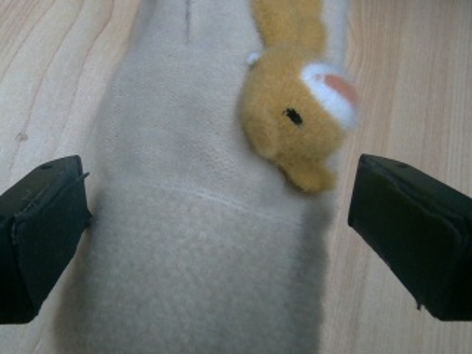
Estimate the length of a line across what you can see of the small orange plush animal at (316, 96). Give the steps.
Real span ≈ 3.2 cm
Edges: (244, 88), (356, 101)
Span in the image = √((356 − 244)² + (101 − 88)²) = 113 px
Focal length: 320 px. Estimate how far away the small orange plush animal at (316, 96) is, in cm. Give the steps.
Distance from the camera = focal length × real span / span in the image = 320 × 3.2 / 113 = 9.1 cm
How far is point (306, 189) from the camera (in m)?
0.096
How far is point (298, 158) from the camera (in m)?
0.092
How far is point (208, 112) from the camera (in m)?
0.096
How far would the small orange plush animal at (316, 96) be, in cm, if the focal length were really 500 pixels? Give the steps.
Distance from the camera = focal length × real span / span in the image = 500 × 3.2 / 113 = 14.2 cm
